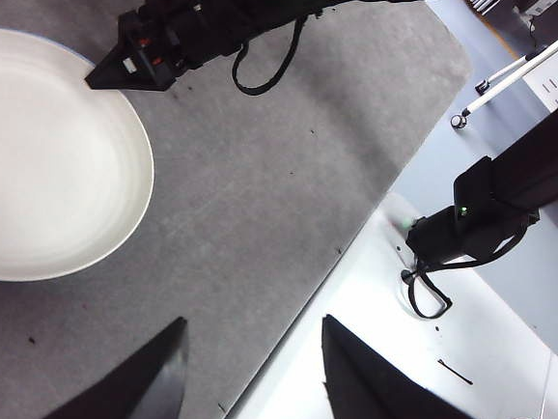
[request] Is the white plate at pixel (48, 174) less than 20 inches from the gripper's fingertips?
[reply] yes
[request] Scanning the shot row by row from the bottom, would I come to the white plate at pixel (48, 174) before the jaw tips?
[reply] no
